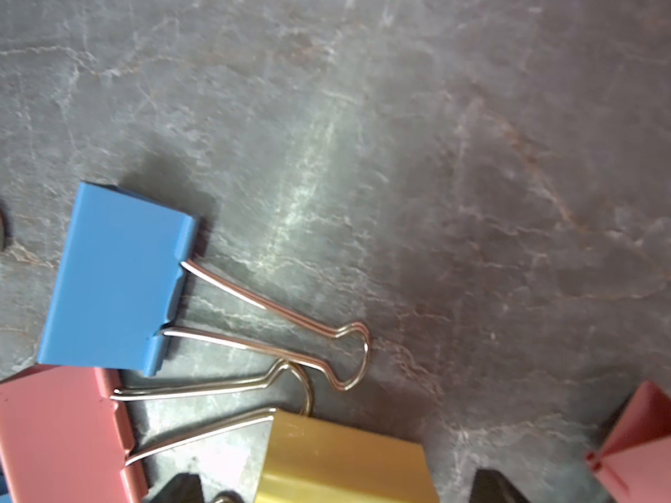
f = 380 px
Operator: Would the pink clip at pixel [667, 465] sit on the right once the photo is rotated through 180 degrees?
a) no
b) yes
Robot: a
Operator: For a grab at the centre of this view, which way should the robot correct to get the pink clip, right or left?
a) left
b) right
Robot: b
